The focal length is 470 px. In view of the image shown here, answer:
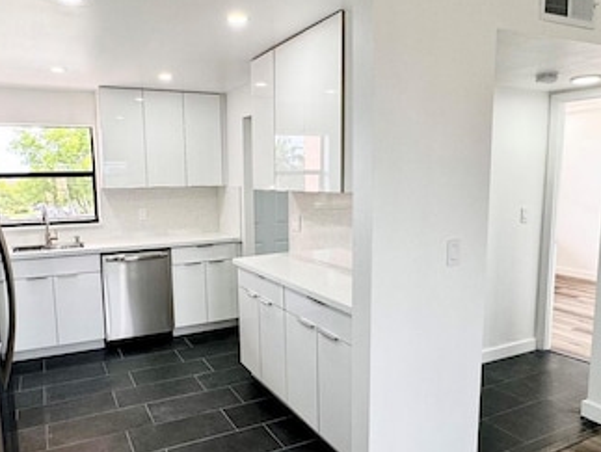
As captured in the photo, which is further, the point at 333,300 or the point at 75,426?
the point at 75,426

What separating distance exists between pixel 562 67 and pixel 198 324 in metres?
3.58

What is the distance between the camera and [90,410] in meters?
2.99

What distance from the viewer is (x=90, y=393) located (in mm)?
3238

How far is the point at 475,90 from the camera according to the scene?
214 centimetres

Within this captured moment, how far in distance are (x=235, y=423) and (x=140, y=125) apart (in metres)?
2.90

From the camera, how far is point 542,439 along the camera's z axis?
278 centimetres

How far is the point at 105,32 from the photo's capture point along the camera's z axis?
8.89ft

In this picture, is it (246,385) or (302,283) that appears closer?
(302,283)

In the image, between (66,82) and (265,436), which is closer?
(265,436)

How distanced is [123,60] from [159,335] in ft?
8.10

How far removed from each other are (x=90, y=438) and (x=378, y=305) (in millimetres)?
1965

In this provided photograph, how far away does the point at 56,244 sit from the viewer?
13.6 ft

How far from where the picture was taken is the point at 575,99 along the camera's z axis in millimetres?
3835

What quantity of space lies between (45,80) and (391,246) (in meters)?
3.54

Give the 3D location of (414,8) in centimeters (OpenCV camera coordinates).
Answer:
(45, -87, 195)

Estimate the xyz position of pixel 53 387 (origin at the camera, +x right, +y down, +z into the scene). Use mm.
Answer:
(-1857, 1217, 3323)

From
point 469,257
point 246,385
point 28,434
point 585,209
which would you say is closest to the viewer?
point 469,257

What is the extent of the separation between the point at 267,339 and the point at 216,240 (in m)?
1.65

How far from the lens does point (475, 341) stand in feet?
7.57

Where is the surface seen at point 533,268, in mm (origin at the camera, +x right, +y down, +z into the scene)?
(1955, 381, 4087)

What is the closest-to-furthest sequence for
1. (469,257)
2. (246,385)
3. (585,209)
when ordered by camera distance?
(469,257), (246,385), (585,209)

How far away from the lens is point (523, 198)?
12.9 ft
